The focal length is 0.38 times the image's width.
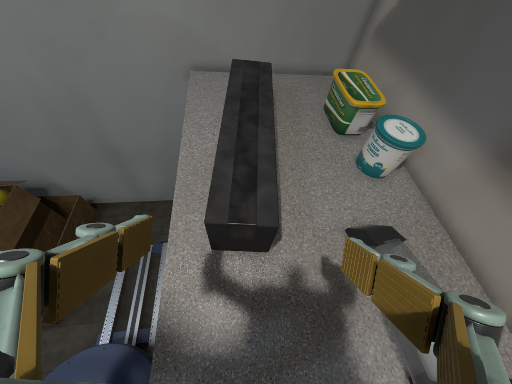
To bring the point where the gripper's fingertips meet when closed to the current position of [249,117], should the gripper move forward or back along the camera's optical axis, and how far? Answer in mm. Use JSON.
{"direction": "forward", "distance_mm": 267}

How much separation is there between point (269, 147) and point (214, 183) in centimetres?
13.5

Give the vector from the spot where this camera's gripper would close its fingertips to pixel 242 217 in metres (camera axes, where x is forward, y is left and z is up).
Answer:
(0.130, 0.015, 0.008)

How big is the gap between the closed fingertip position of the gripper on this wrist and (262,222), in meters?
0.13

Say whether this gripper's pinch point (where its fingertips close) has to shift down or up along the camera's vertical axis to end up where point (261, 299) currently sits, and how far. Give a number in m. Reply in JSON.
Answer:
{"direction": "down", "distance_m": 0.144}

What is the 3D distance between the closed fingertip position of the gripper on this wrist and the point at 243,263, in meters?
0.23

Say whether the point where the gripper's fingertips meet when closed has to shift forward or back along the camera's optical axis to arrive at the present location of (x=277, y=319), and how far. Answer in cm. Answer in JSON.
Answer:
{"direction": "forward", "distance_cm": 16.7}

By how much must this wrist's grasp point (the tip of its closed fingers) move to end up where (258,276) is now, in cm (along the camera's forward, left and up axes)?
(20.3, -1.1, -11.2)

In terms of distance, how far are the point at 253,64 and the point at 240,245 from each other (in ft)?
1.65

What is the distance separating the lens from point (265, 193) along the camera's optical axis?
35.3 cm

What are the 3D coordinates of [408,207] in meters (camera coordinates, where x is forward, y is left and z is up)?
(0.518, -0.375, -0.038)

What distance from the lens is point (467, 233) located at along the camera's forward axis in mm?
446

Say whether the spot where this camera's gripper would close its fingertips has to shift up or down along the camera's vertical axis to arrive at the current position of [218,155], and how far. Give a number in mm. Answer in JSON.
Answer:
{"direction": "up", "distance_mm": 115}

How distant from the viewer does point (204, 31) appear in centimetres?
69.7

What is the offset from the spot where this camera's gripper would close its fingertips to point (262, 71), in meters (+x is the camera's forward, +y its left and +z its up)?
(0.384, -0.024, 0.379)

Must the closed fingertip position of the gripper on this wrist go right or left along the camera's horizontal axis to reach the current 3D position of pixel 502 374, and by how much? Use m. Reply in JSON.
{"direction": "right", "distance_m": 0.092}

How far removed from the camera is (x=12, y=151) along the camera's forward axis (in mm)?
1015

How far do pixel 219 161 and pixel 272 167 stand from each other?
0.10 meters

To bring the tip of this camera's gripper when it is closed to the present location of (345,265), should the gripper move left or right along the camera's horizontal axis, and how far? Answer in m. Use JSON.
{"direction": "right", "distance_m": 0.087}

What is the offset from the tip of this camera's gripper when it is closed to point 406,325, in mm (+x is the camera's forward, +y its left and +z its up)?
(-74, -92, -28)
